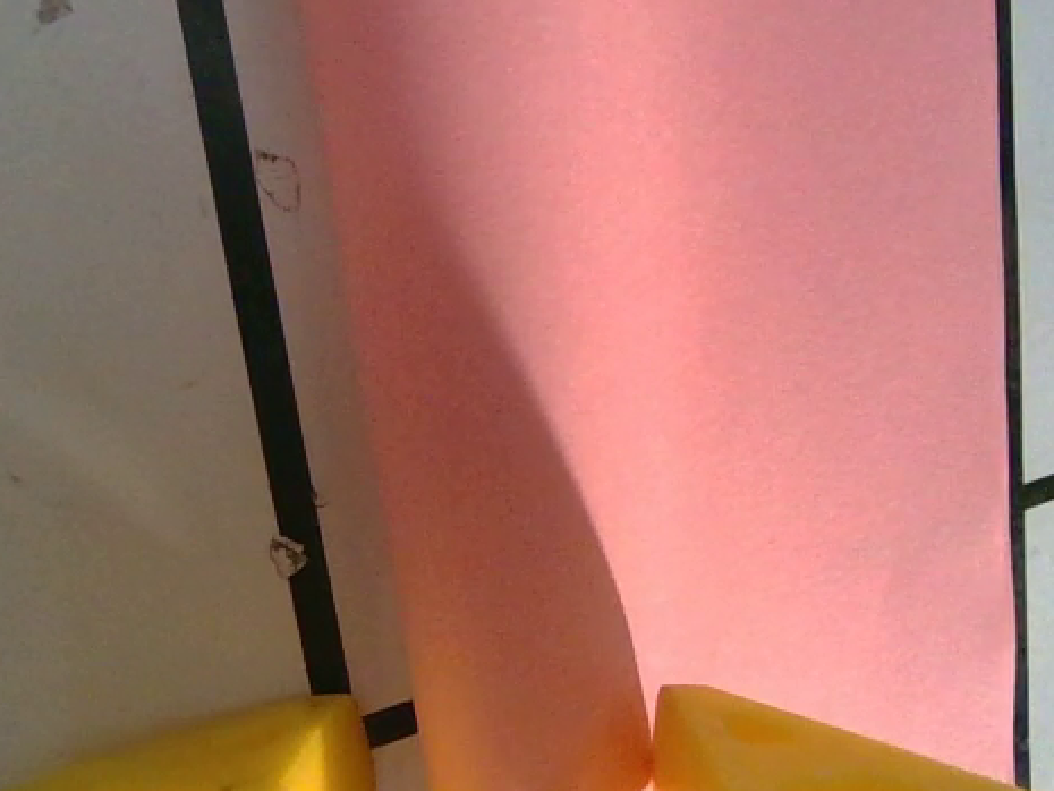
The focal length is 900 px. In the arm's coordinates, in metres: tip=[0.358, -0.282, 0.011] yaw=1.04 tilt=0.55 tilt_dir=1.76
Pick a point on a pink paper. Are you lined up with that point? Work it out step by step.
Pink paper: pixel (660, 100)
Spot straight below the gripper: (493, 723)
Offset right in the image ≈ 0.020 m
Offset up in the image ≈ 0.065 m
Image right, in the arm's axes = (cos(yaw), sin(yaw)) = (cos(1.04), sin(1.04)) = (0.506, 0.862)
Image up, in the arm's axes = (-sin(yaw), cos(yaw)) = (-0.862, 0.506)
Move = offset right · image right + offset up · image up = 0.020 · (0.506, 0.862) + 0.065 · (-0.862, 0.506) = (-0.046, 0.050) m
Goal = tip + move = (0.358, -0.282) + (-0.046, 0.050) = (0.312, -0.232) m
Distance to move = √((-0.046)² + 0.050²) = 0.068 m
Lined up (within 0.02 m)? 0.068 ≥ 0.02, so no
